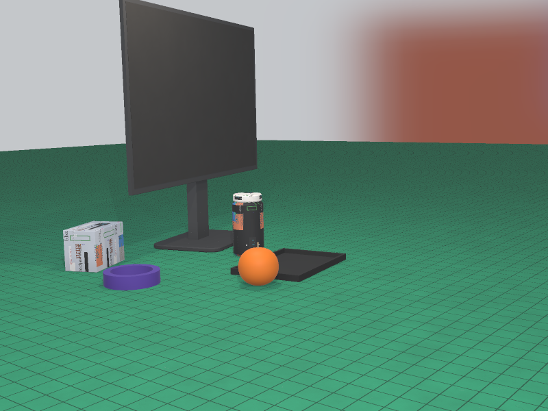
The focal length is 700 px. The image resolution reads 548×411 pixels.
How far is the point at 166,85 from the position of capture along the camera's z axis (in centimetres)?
145.4

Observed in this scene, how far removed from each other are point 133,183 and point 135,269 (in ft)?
0.560

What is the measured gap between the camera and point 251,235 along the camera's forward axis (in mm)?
1458

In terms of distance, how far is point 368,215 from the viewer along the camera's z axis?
2005mm

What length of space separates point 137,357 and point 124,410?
6.29 inches

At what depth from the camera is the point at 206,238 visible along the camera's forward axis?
64.44 inches

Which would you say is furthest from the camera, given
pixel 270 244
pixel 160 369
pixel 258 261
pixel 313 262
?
pixel 270 244

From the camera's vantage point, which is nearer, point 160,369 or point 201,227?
point 160,369

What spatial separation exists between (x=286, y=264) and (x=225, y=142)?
0.459 metres

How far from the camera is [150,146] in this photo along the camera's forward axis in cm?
140.6

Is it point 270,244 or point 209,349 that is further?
point 270,244

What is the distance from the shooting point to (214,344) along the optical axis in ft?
3.033

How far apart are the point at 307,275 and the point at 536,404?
1.962ft

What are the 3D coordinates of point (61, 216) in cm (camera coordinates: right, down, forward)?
(-63.4, 3.4, 209.9)

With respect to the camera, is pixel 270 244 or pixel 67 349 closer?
pixel 67 349

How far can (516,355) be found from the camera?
2.828 feet

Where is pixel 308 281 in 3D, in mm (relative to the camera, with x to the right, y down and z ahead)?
(62, 135, 1256)

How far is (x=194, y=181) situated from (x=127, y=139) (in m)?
0.270

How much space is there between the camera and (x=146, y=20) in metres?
1.377

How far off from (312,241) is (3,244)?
735 millimetres

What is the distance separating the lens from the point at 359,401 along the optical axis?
73.8 centimetres

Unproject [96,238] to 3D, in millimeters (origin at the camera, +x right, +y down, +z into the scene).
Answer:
(-341, 63, 1354)

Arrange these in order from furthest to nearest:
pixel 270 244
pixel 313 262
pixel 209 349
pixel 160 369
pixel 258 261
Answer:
1. pixel 270 244
2. pixel 313 262
3. pixel 258 261
4. pixel 209 349
5. pixel 160 369
